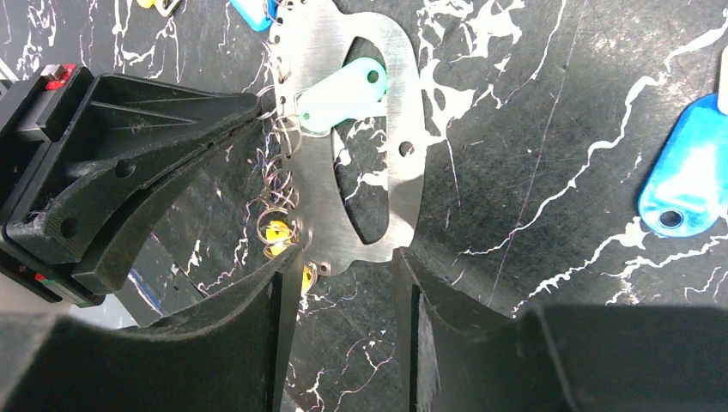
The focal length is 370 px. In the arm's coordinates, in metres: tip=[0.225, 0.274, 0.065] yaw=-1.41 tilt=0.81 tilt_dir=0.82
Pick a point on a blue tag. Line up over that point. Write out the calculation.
Blue tag: pixel (683, 199)
Going straight down, the gripper lands at: (401, 222)
Gap right in the image: about 0.109 m
Gap up in the image: about 0.027 m
Image right, in the arm's axes = (cos(yaw), sin(yaw)) = (cos(-1.41), sin(-1.41)) = (0.160, -0.987)
Image up, in the arm's axes = (-sin(yaw), cos(yaw)) = (0.987, 0.160)
Move = gap right * image right + gap up * image up = 0.109 * (0.160, -0.987) + 0.027 * (0.987, 0.160) = (0.044, -0.103) m
Goal = tip + move = (0.225, 0.274) + (0.044, -0.103) = (0.269, 0.171) m
Distance to move = sqrt(0.044^2 + (-0.103)^2) = 0.112 m
Lined up to begin with (within 0.02 m)? 0.112 >= 0.02, so no
